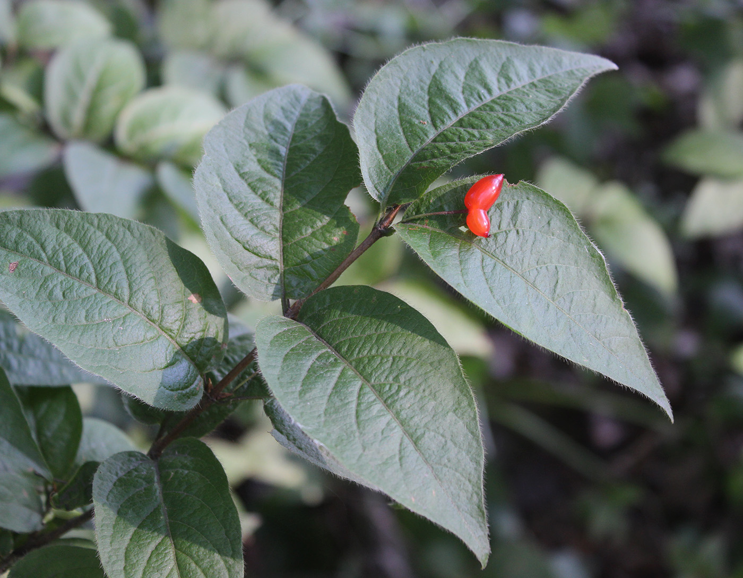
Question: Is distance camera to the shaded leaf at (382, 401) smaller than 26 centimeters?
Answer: Yep.

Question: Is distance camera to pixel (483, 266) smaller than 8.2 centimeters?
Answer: Nope.

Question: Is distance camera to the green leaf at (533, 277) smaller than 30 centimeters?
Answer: Yep.

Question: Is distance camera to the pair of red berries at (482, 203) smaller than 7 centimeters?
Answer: Nope.

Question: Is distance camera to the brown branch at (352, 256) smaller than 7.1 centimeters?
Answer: Nope.

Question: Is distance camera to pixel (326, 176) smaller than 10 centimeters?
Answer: Nope.

